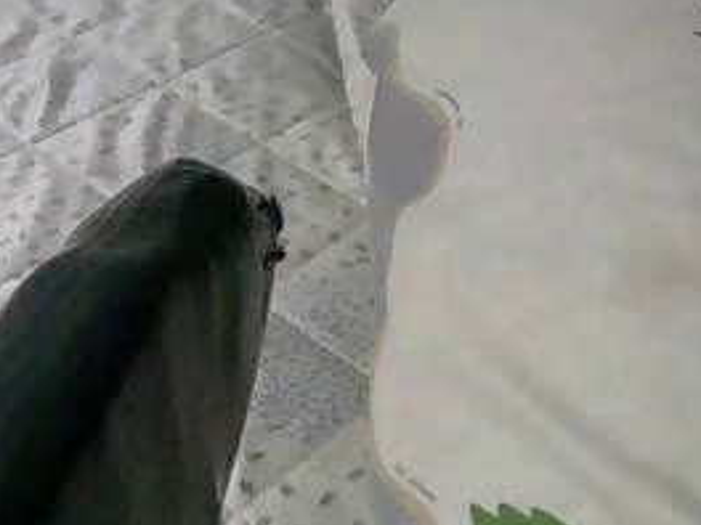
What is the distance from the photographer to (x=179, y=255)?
84mm

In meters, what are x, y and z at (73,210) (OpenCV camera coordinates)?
(-0.156, -0.031, 0.665)

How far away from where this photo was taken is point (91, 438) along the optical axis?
0.227 feet

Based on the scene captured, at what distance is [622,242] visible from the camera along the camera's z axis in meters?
0.377

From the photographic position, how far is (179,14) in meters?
0.821

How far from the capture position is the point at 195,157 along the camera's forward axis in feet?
2.281

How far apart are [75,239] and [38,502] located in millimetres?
29

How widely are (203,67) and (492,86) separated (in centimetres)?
32.7

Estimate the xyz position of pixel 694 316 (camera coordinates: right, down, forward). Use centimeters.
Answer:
(11.0, 1.8, 34.4)

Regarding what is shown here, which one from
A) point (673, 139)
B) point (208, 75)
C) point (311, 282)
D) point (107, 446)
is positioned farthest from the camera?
point (208, 75)

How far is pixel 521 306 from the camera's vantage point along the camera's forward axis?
0.387 m

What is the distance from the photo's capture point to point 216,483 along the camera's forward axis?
9.5 cm

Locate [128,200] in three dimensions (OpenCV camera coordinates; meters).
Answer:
(-0.018, -0.005, 0.093)

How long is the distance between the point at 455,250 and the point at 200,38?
42.0cm

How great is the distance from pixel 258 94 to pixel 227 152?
6.4cm

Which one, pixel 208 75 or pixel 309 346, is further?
pixel 208 75

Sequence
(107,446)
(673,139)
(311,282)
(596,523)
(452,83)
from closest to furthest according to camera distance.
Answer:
(107,446) → (596,523) → (673,139) → (452,83) → (311,282)

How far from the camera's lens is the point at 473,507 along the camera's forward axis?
357 mm

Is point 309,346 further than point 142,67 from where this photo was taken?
No

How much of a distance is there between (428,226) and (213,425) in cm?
36.6

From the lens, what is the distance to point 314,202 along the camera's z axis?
0.658 m

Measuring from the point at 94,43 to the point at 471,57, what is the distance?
0.365 metres

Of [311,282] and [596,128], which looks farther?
[311,282]
